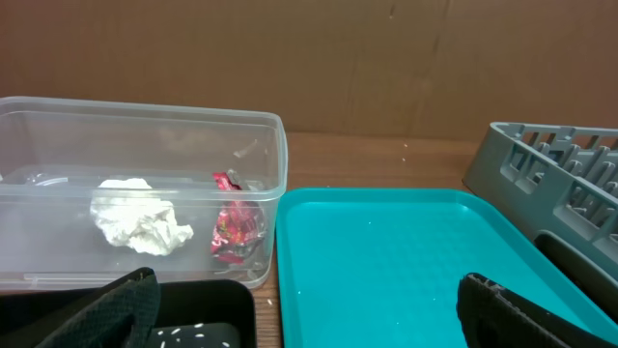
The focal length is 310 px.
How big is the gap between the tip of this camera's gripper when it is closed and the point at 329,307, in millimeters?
208

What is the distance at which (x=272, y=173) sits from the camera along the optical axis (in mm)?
361

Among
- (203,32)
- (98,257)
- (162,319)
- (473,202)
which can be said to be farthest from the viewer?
(203,32)

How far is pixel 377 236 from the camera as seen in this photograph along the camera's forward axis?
37.6 cm

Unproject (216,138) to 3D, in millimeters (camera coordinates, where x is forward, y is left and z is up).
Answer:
(397, 118, 46)

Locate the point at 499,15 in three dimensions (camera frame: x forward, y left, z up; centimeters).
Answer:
(55.7, -34.1, 28.5)

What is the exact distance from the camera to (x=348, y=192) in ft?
1.41

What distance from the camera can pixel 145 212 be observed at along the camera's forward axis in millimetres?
245

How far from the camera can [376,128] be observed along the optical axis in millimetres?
643

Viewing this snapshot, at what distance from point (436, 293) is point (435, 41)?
45.5 cm

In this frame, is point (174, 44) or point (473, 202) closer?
point (473, 202)

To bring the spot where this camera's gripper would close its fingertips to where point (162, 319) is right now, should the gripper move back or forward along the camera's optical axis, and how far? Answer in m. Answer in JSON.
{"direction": "forward", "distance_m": 0.148}

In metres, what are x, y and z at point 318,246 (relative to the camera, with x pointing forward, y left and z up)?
(0.351, -0.009, -0.079)

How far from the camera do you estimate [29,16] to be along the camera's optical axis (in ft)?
1.58

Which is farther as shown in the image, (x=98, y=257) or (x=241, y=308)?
(x=98, y=257)

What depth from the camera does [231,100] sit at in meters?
0.58

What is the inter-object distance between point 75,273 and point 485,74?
2.309 feet

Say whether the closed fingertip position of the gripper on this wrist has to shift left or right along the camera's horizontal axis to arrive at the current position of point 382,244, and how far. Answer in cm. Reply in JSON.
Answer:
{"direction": "right", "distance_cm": 8.6}

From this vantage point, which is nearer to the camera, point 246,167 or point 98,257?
point 98,257

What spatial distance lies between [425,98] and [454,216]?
11.23 inches

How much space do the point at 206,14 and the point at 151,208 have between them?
39.0cm

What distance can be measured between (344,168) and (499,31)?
1.285 feet

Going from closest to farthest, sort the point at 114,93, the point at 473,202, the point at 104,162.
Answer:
the point at 104,162, the point at 473,202, the point at 114,93

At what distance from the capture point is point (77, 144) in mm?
383

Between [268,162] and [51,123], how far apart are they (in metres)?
0.26

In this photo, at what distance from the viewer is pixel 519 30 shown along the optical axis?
0.57 metres

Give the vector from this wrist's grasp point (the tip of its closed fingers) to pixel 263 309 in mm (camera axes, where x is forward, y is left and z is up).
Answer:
(179, 40, -84)
